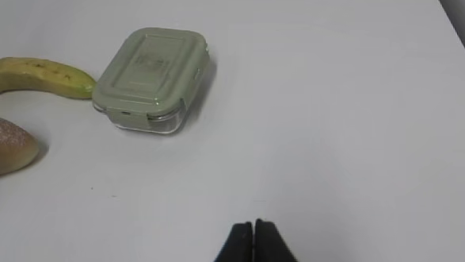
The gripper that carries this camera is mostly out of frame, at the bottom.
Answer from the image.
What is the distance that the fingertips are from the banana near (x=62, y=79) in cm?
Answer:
approx 44.6 cm
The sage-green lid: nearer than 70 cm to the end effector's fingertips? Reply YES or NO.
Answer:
YES
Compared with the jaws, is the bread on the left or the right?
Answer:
Going by the photo, left.
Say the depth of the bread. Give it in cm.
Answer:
The camera is 41.4 cm from the bread.
